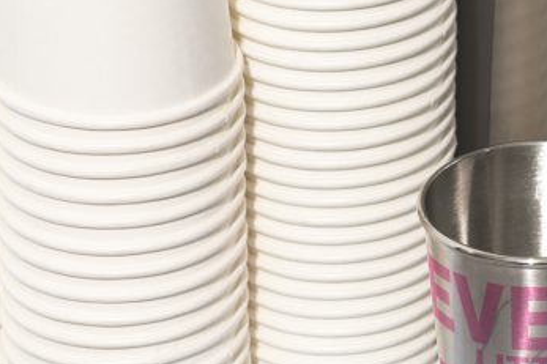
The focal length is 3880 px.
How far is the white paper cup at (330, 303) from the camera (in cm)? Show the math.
Endpoints: (254, 303), (430, 287)
Real span ≈ 6.8 cm
Apparent span = √((430 − 254)² + (303 − 287)²) = 177 px
Distance from the camera = focal length × real span / apparent span = 3880 × 6.8 / 177 = 149.1 cm
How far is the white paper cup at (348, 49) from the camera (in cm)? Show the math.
Endpoints: (239, 40), (454, 35)
Real span ≈ 7.9 cm
Apparent span = √((454 − 239)² + (40 − 35)²) = 215 px
Distance from the camera = focal length × real span / apparent span = 3880 × 7.9 / 215 = 142.6 cm
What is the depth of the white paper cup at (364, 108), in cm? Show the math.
Endpoints: (250, 117), (455, 111)
Real span ≈ 7.6 cm
Apparent span = √((455 − 250)² + (117 − 111)²) = 205 px
Distance from the camera = focal length × real span / apparent span = 3880 × 7.6 / 205 = 143.8 cm
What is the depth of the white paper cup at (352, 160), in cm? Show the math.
Endpoints: (250, 157), (453, 154)
Real span ≈ 7.6 cm
Apparent span = √((453 − 250)² + (157 − 154)²) = 203 px
Distance from the camera = focal length × real span / apparent span = 3880 × 7.6 / 203 = 145.3 cm
